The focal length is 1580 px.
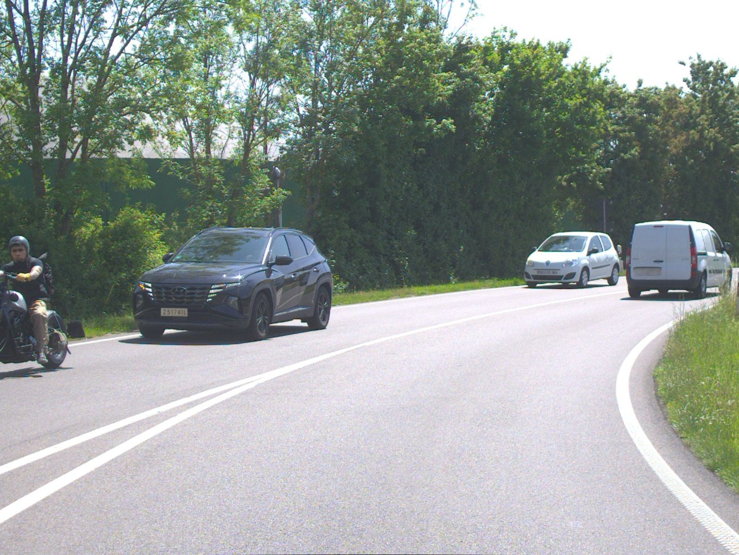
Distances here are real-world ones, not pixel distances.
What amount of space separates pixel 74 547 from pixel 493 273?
125 ft

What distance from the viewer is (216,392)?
15.1 meters

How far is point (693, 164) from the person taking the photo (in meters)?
60.8

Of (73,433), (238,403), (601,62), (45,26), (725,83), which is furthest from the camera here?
(725,83)

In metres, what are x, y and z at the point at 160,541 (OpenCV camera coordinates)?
(-1.05, 1.32, 7.96)

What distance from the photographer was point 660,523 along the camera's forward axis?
28.2 feet

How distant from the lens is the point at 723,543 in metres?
8.01

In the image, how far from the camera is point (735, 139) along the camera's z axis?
2434 inches

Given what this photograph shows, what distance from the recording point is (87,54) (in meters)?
28.5

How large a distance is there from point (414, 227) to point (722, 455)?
103ft

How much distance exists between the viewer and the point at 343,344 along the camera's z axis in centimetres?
2151

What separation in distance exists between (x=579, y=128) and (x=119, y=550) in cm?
4415

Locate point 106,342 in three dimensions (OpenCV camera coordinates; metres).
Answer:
(-3.59, 0.89, 21.60)

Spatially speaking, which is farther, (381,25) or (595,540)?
(381,25)

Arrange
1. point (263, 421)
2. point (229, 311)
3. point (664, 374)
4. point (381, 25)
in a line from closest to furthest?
point (263, 421) < point (664, 374) < point (229, 311) < point (381, 25)

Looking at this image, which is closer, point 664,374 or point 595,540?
point 595,540

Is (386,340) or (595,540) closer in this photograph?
(595,540)

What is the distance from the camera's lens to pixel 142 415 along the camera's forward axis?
1319 cm

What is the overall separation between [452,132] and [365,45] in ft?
11.1

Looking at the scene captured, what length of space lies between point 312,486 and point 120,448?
217 cm

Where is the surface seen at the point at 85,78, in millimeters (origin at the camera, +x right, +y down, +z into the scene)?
(-5151, -3573, 28631)

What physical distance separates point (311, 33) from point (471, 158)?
8.10 metres

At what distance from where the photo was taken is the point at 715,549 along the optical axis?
788 centimetres
